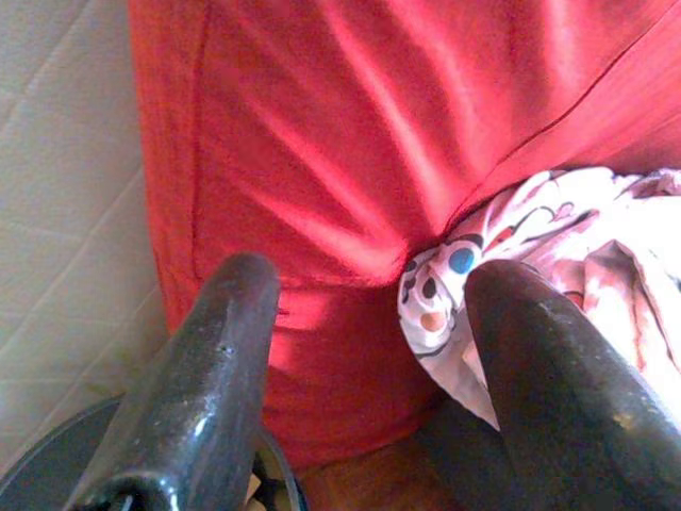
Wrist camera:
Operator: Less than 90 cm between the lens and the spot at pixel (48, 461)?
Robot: Yes.
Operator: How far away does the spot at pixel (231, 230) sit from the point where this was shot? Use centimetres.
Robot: 29.7 cm.
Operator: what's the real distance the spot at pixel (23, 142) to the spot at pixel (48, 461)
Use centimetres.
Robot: 33.9 cm.
